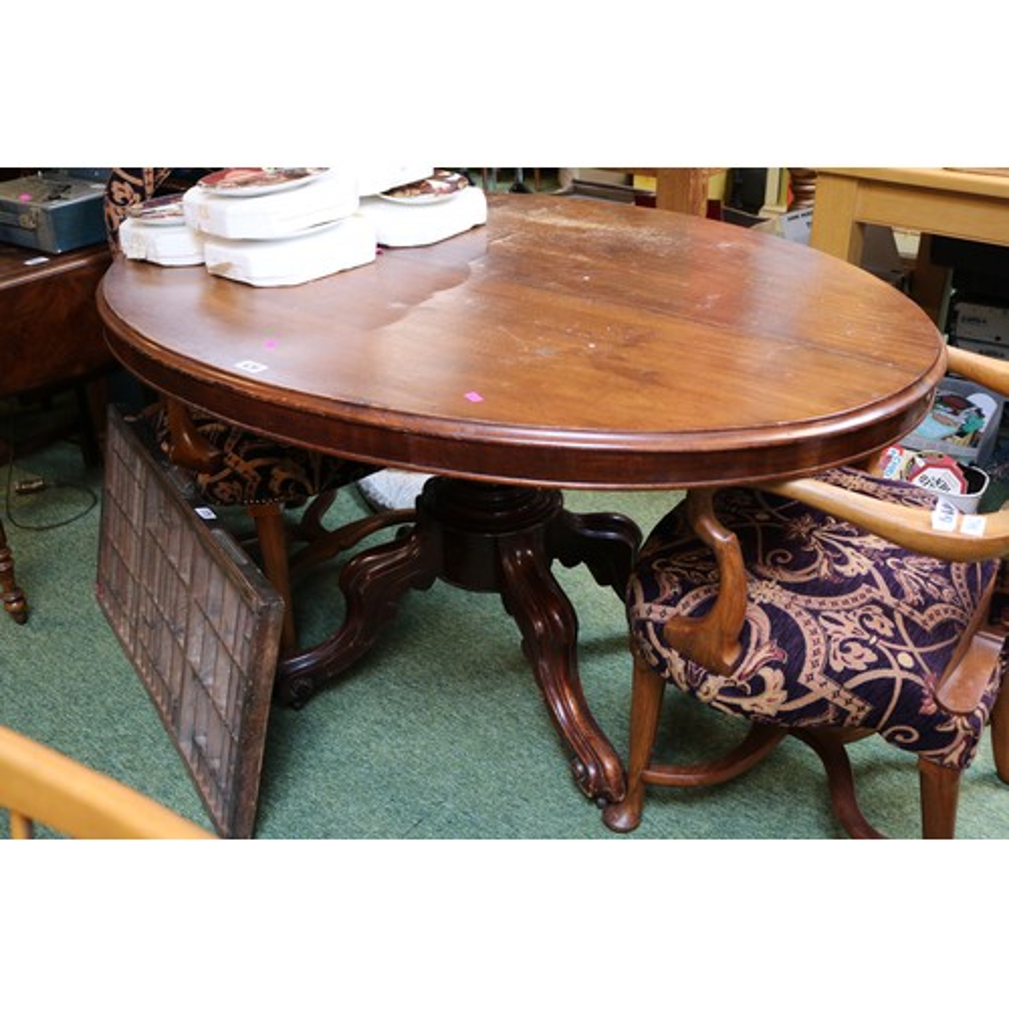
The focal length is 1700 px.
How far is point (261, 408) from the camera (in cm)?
240.1
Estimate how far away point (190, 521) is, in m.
2.937
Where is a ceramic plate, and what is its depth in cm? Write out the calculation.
Location: (257, 180)
Edge pixels: (198, 184), (327, 170)
Size in the image = sqrt((327 - 198)^2 + (184 - 170)^2) = 130 px
Physical size ≈ 20.8 cm
Depth = focal length * physical size / size in the image = 1700 * 20.8 / 130 = 272.0 cm
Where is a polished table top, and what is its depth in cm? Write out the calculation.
Location: (541, 394)
Edge pixels: (142, 376), (941, 370)
Size in the image = sqrt((941 - 142)^2 + (376 - 370)^2) = 799 px
Physical size ≈ 119.3 cm
Depth = focal length * physical size / size in the image = 1700 * 119.3 / 799 = 253.8 cm
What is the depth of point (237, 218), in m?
2.663
